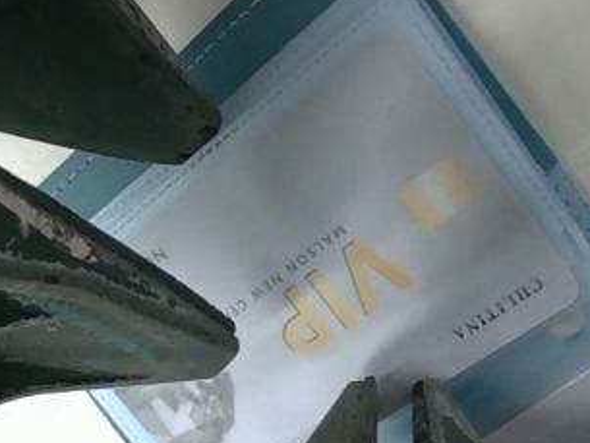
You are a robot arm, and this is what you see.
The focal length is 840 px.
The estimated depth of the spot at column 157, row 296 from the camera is 11.1 centimetres.
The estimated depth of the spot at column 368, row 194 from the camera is 14.3 centimetres.
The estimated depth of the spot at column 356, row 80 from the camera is 14.4 centimetres.
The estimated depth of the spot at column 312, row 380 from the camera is 15.0 centimetres.
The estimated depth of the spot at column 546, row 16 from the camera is 13.8 centimetres.
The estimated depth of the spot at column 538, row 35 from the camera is 13.8 centimetres.
